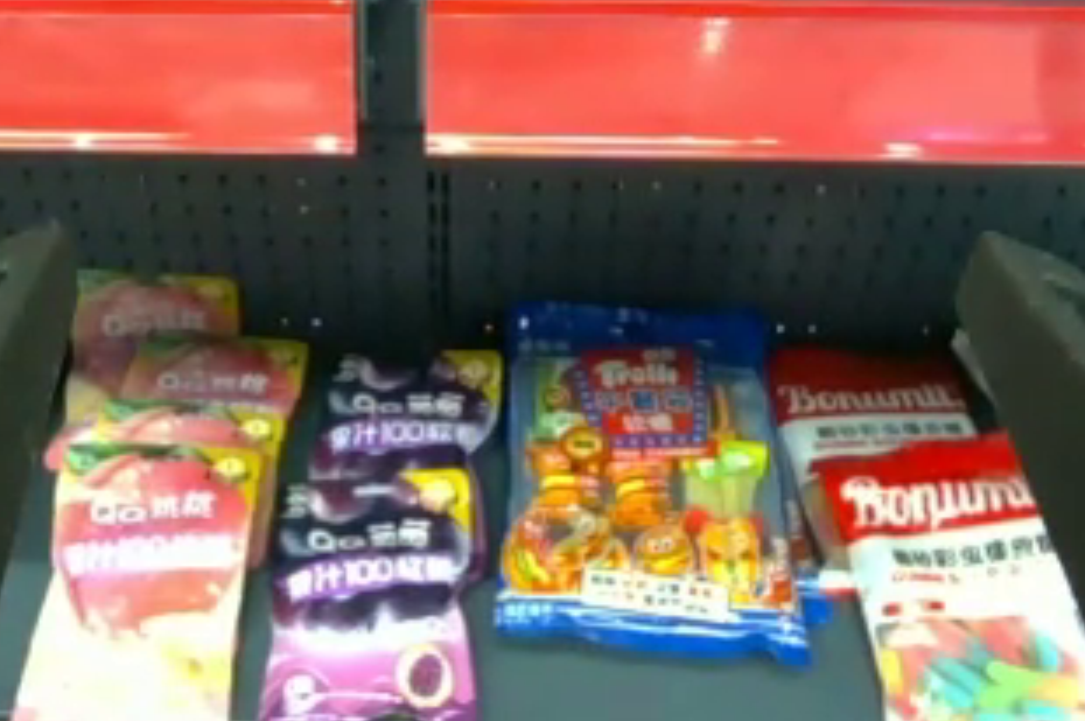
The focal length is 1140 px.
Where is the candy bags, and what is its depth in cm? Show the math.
Location: (369, 586)
Opposite edges: (276, 535), (486, 551)
Size in pixels = sqrt((486 - 276)^2 + (551 - 535)^2) = 211 px
True size: about 11.7 cm
Depth = focal length * true size / size in pixels = 1140 * 11.7 / 211 = 63.2 cm
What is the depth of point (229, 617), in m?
0.591
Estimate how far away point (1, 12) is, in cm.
28.5
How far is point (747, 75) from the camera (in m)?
0.279
